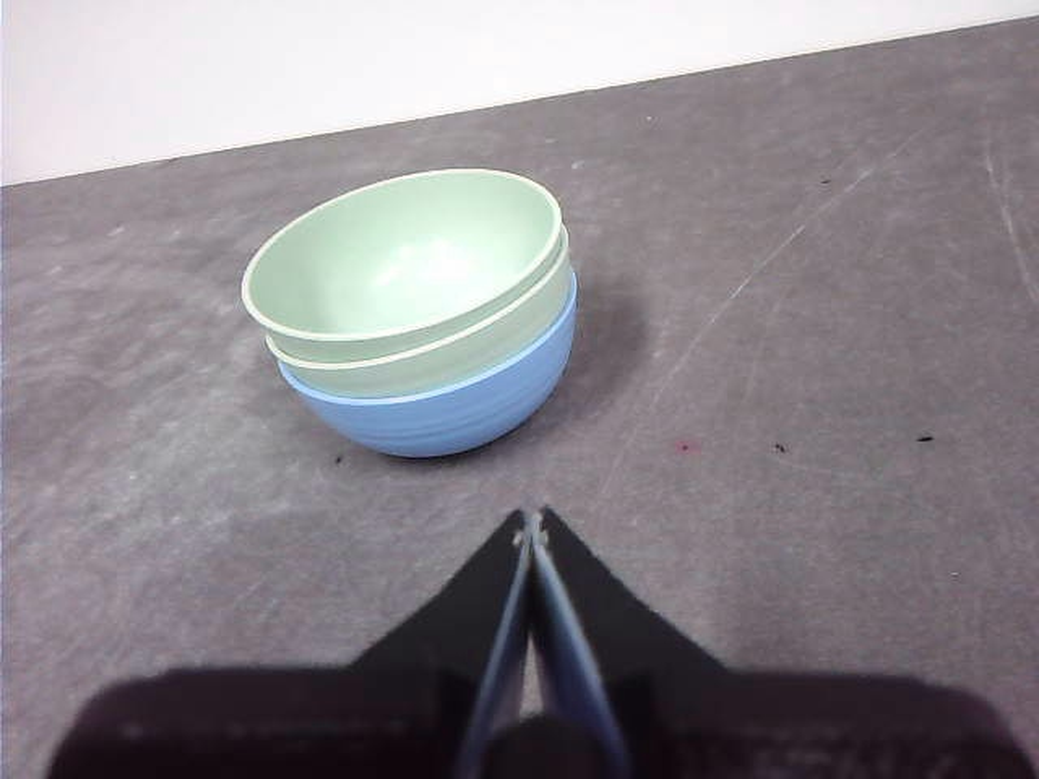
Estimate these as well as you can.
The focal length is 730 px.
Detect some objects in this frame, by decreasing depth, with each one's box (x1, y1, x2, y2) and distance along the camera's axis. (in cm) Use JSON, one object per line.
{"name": "light green bowl", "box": [242, 169, 562, 362], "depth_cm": 38.2}
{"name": "blue bowl", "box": [279, 276, 576, 458], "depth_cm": 28.7}
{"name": "light green bowl", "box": [266, 247, 571, 398], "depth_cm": 27.0}

